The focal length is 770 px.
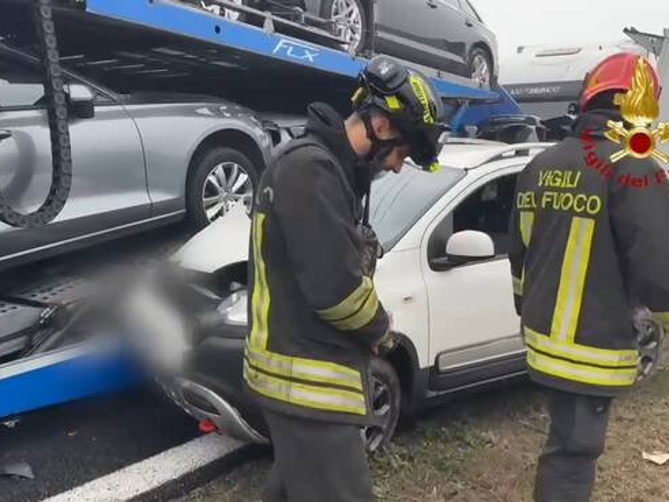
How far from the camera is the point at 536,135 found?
261 inches

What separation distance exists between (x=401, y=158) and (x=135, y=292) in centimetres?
220

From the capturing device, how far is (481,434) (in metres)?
4.01

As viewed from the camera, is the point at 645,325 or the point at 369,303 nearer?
the point at 369,303

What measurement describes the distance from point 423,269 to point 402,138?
1.72m

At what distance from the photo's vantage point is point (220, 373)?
329 centimetres

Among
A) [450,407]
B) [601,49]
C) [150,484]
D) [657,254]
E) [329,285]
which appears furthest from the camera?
[601,49]

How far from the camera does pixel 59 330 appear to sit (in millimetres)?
3757

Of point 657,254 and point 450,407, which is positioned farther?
point 450,407

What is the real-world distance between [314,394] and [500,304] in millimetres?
2252

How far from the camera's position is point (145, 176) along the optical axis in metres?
4.66

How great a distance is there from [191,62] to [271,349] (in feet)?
11.3

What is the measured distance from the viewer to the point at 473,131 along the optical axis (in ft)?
24.2

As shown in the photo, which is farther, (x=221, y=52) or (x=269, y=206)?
(x=221, y=52)

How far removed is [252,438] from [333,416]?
4.69ft

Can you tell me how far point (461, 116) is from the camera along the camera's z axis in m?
7.53

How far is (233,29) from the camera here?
439 centimetres

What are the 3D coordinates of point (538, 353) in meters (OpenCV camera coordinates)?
(0.68, 0.34, 2.54)

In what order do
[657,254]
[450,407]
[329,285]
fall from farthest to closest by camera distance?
[450,407], [657,254], [329,285]

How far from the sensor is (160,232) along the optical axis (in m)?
4.96

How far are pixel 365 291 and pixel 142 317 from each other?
2039mm

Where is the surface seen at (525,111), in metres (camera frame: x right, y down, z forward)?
(2.39, -1.75, 9.59)

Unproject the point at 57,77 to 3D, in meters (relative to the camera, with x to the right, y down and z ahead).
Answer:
(-1.20, -0.75, 3.36)
